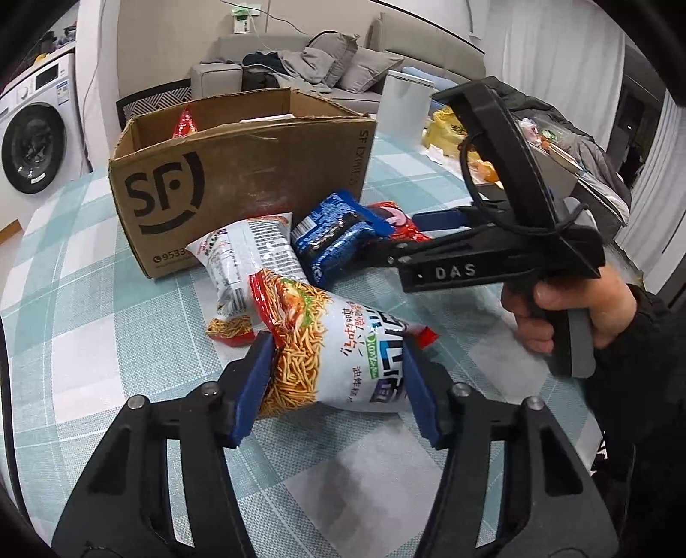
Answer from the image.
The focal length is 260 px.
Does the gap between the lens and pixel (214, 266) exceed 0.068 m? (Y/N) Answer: Y.
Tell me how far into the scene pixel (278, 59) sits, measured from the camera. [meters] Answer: I'd estimate 1.133 m.
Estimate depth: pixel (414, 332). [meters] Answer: The depth is 0.132 m.
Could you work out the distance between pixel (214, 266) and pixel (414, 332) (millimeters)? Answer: The distance is about 120 mm.
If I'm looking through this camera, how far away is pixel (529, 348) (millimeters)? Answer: It's 180 mm away.
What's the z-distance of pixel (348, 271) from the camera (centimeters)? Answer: Its depth is about 21.2 cm.
